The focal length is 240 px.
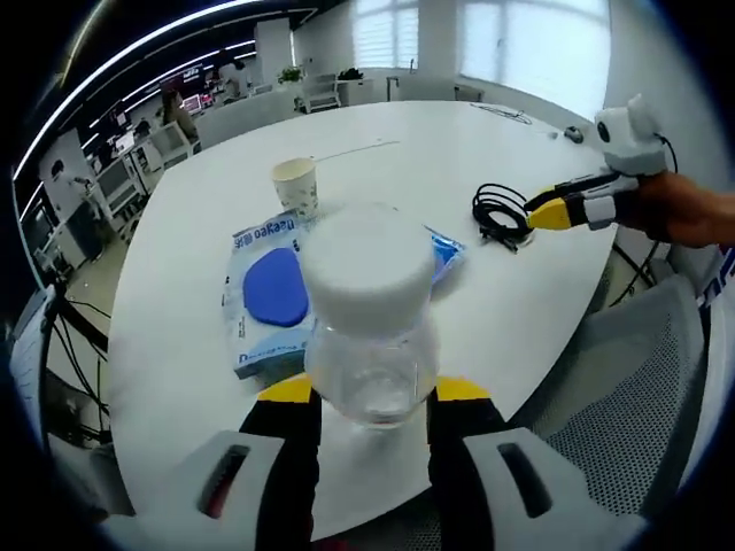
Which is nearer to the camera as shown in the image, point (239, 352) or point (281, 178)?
point (239, 352)

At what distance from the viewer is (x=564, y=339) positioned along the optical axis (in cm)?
20.9

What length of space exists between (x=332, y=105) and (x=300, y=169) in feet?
10.678

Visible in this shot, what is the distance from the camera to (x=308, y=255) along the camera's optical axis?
0.058 m

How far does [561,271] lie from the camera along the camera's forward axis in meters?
0.276

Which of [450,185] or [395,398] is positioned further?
[450,185]

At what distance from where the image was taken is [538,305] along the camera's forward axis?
0.242 metres

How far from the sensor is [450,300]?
253 mm

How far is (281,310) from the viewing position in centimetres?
23.6

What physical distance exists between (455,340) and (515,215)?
0.850 feet

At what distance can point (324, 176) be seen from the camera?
1.464 ft

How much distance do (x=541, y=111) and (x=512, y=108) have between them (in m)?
0.330

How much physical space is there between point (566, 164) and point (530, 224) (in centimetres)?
74.6

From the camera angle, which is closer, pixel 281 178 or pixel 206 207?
pixel 281 178

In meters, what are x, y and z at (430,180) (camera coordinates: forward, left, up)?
(0.427, -0.105, 0.175)

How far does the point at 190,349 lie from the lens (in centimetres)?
20.9

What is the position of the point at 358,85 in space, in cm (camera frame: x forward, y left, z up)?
(258.1, 21.3, 256.8)

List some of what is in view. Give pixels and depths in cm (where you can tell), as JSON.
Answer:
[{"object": "round white table", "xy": [184, 310], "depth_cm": 24.3}, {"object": "clear white-capped plastic bottle", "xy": [368, 315]}]
